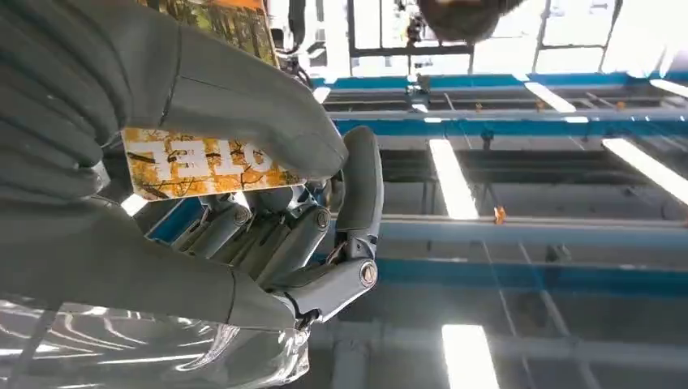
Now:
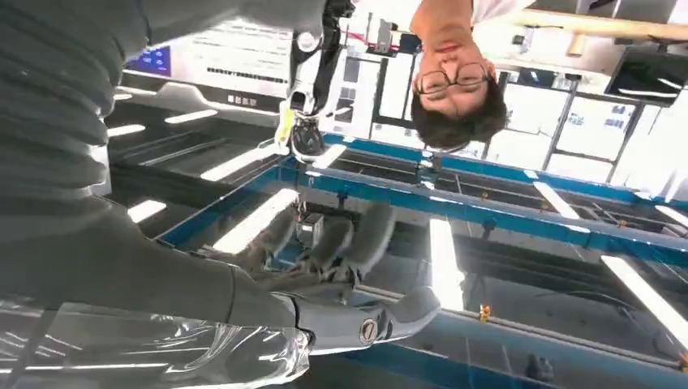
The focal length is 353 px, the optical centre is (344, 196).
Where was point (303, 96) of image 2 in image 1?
[281, 31]
